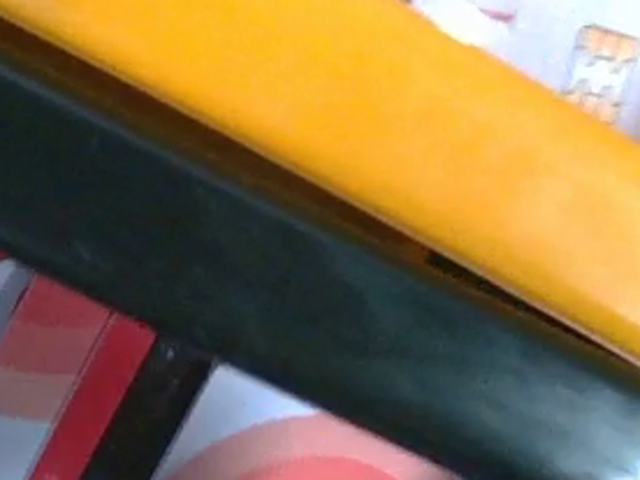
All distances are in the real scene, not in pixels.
Distance of the spot at [221, 393] relative to the spot at [126, 413]?
Approximately 1.2 cm

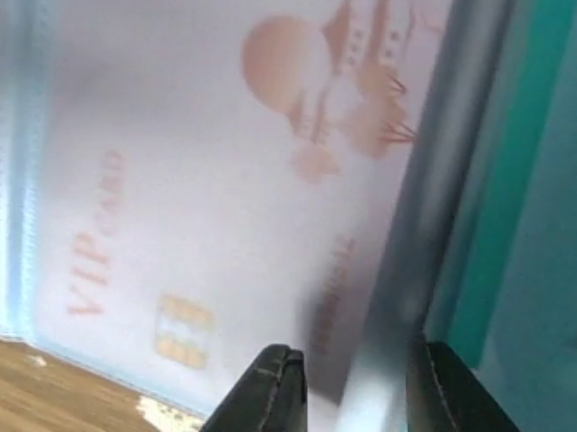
Distance of the spot at [386, 386] relative to the spot at [161, 412]?
Approximately 4.9 cm

